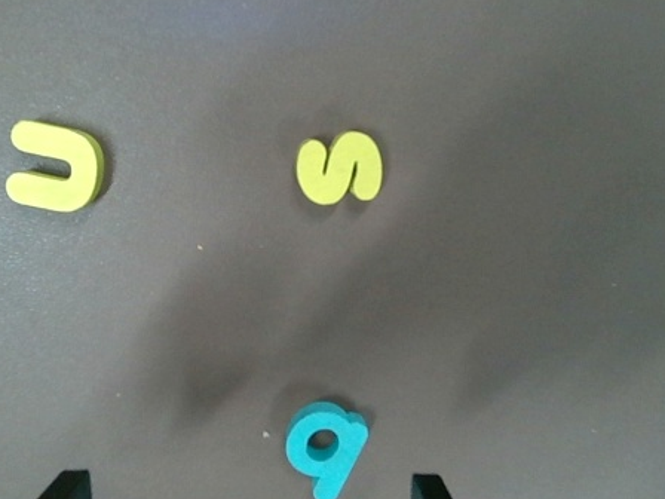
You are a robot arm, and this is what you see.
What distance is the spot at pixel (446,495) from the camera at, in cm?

approx. 13.3 centimeters

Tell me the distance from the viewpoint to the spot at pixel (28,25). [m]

approx. 0.155 meters

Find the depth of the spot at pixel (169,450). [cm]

approx. 18.6 centimeters

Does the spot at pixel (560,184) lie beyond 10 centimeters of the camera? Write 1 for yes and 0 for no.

1

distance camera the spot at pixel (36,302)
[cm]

approx. 17.1 centimeters

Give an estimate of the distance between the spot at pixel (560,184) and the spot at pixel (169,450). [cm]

approx. 15.2 centimeters

